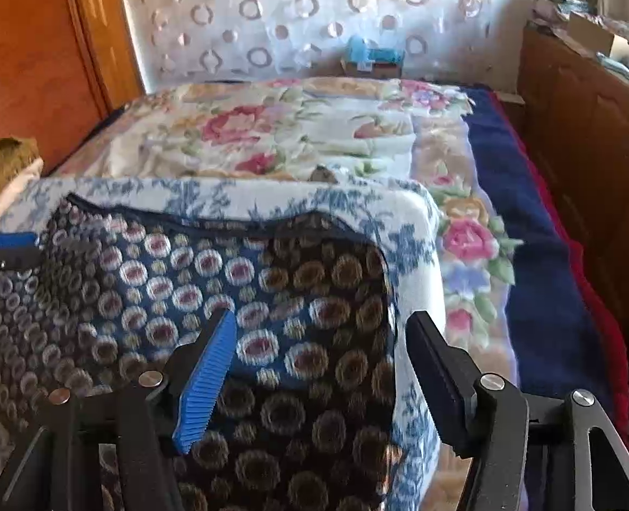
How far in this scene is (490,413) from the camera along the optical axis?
0.064 m

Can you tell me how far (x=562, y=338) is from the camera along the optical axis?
40.2cm

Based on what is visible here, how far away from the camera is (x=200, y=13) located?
1.524 meters

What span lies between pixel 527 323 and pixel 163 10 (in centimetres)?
234.4

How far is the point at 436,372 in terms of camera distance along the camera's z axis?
0.270 ft

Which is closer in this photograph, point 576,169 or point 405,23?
point 576,169

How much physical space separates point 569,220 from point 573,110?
484 mm

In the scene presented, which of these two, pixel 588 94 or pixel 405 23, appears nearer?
pixel 588 94

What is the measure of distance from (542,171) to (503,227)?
1.128m

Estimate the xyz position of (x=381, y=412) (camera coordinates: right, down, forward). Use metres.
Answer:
(0.029, 0.070, 0.134)

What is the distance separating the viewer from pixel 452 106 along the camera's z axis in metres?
0.962

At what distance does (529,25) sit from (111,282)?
209.4cm

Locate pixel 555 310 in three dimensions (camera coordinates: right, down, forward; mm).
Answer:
(393, 100, 437)

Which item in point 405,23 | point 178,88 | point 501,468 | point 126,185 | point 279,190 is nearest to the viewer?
point 501,468

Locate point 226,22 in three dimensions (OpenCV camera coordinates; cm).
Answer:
(-53.2, -136.0, 156.7)

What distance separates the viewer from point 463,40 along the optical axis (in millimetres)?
1416

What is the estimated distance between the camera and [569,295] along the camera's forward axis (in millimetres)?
448

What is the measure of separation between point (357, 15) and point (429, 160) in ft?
4.193

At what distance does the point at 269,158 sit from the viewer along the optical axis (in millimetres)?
810

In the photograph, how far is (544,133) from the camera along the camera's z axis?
4.189 ft

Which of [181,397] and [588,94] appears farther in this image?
[588,94]

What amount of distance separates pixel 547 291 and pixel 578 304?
0.223 ft

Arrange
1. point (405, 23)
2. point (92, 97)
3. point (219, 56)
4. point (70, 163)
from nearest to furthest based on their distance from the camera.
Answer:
1. point (70, 163)
2. point (92, 97)
3. point (405, 23)
4. point (219, 56)
